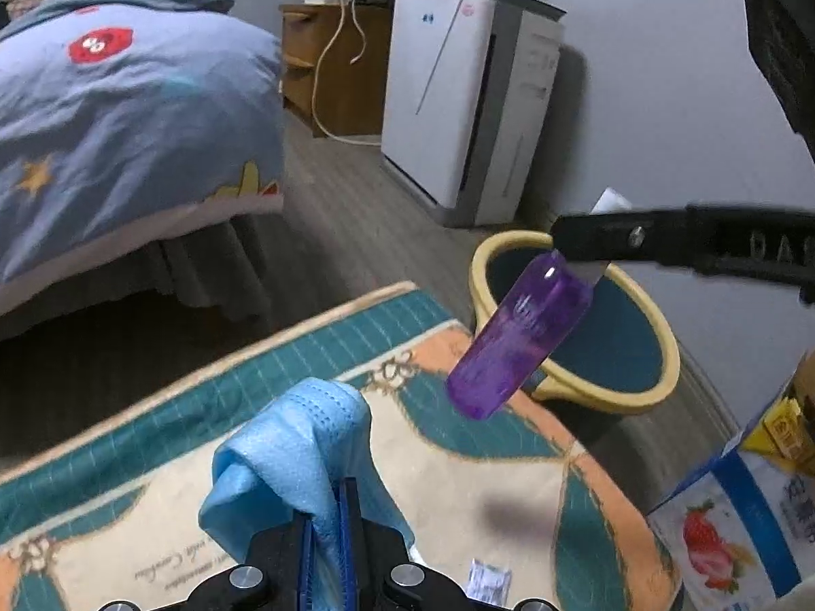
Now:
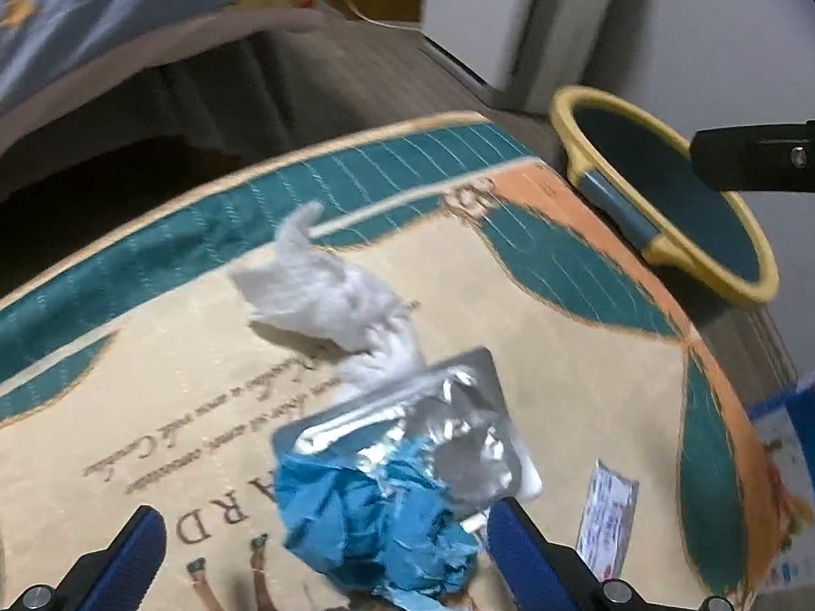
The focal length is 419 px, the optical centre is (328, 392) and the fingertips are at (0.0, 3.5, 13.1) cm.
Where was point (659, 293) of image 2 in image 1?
[545, 423]
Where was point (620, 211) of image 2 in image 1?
[515, 358]
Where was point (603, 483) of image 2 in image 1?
[477, 574]
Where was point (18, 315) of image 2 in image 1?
[74, 465]
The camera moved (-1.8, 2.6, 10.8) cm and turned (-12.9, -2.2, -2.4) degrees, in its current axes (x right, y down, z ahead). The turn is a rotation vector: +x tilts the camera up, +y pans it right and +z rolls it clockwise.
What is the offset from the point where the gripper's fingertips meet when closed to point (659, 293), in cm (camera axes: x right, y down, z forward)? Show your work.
Same point in image 1: (545, 423)
Lens distortion: too large to triangulate
Depth by eye ≈ 20.2 cm
Right of the camera ≈ 21.3 cm
Down from the camera ≈ -6.4 cm
From the fingertips = (right, down, depth) - fingertips = (21.3, -6.4, 20.2) - (0.0, 3.5, 13.1) = (21.3, -9.9, 7.1) cm
If I closed now, would that point be between the fingertips? no
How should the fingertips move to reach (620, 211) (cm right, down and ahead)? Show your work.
Same point in image 1: (515, 358)
Lens distortion: too large to triangulate
Depth by eye ≈ 20.6 cm
Right of the camera ≈ 19.2 cm
Down from the camera ≈ -11.9 cm
From the fingertips = (right, down, depth) - fingertips = (19.2, -11.9, 20.6) - (0.0, 3.5, 13.1) = (19.2, -15.4, 7.5) cm
If I closed now, would that point be between the fingertips? no
